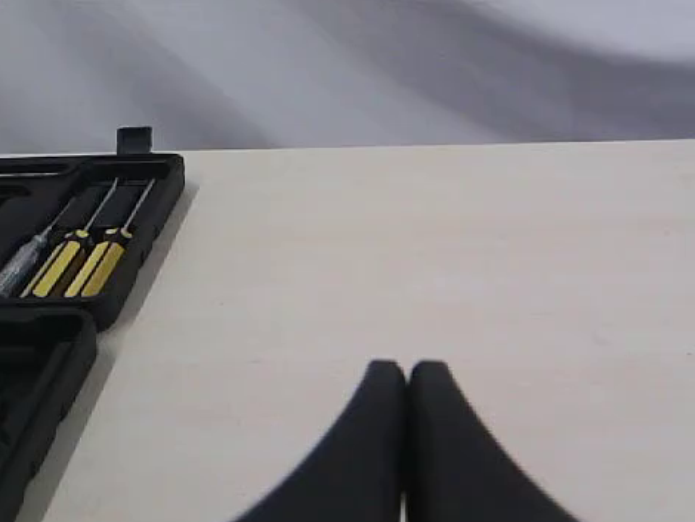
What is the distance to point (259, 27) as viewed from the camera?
30.71 inches

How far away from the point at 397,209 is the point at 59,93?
0.470 m

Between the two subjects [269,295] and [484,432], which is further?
[269,295]

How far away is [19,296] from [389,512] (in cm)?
39.6

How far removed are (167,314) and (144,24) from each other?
443 millimetres

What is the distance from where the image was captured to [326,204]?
563mm

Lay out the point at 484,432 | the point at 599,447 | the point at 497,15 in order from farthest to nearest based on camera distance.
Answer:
1. the point at 497,15
2. the point at 599,447
3. the point at 484,432

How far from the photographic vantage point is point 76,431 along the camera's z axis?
1.247 feet

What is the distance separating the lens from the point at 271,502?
0.243 feet

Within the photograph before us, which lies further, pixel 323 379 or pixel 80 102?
pixel 80 102

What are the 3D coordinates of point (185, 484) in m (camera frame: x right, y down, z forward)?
(-0.075, 0.104, 0.353)

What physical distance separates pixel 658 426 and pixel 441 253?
18.6 centimetres

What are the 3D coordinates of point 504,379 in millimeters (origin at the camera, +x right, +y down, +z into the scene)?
(86, 64, 396)

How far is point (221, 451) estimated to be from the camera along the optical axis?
36.7cm

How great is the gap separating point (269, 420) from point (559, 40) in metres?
0.581

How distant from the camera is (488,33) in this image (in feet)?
2.550

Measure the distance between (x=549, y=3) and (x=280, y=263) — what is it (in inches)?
18.12

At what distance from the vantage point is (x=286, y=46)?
0.791 m

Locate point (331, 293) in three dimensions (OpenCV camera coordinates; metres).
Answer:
(-0.010, 0.021, 0.466)

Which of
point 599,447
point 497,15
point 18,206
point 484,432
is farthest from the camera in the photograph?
point 497,15

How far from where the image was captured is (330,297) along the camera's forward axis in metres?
0.461

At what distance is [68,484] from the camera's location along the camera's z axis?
1.172 ft

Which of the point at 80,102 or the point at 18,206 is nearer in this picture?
the point at 18,206
